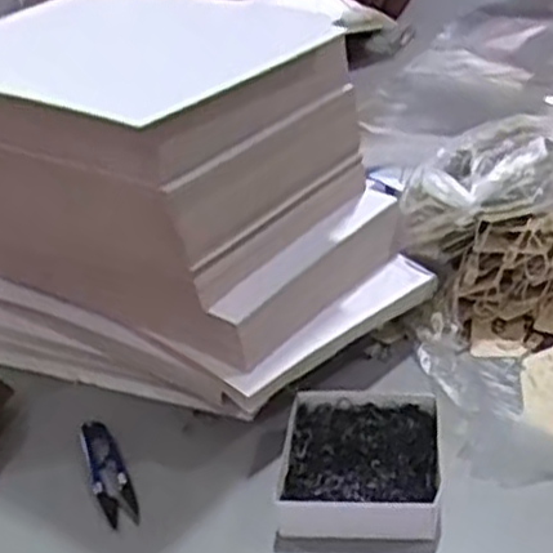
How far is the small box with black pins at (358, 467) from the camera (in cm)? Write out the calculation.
Endpoints: (278, 479), (442, 479)
True span ≈ 10.3 cm
Span in the image = 442 - 278 = 164 px
Focal length ≈ 930 px
Distance from the camera = focal length × true span / span in the image = 930 × 10.3 / 164 = 58.4 cm
